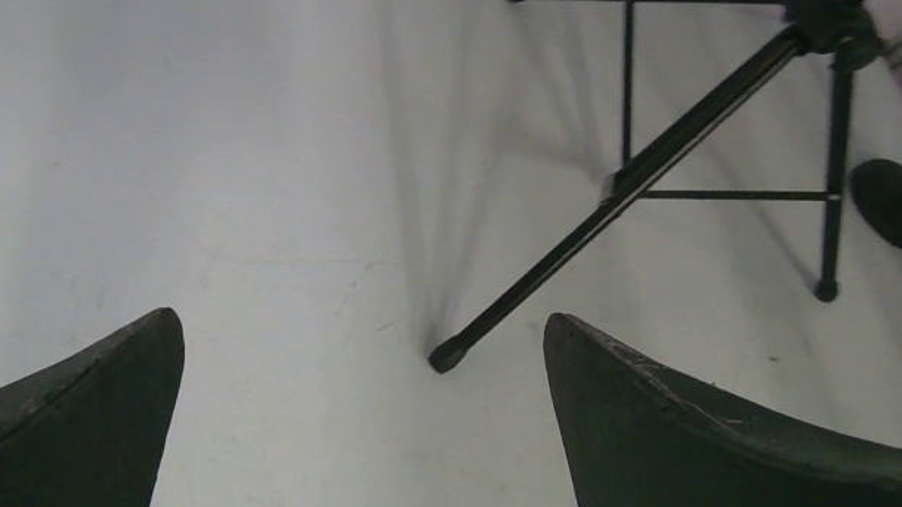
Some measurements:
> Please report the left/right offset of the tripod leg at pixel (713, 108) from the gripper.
Something like 21.9 centimeters right.
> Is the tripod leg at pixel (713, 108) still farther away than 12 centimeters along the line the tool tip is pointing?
yep
